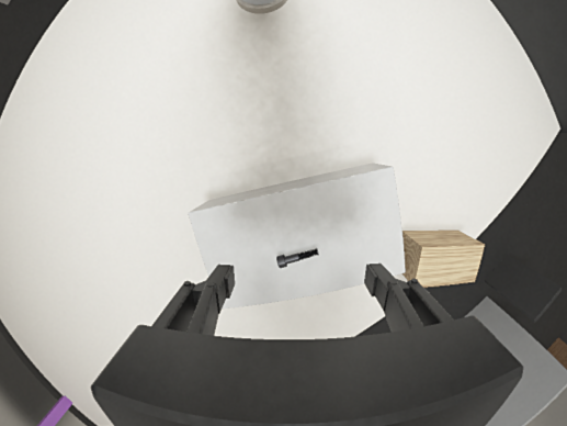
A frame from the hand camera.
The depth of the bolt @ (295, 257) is 29.7 cm.
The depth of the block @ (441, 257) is 31.1 cm.
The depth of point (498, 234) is 111.6 cm.
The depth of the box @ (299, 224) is 30.0 cm.
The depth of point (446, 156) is 35.2 cm.
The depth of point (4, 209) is 42.3 cm.
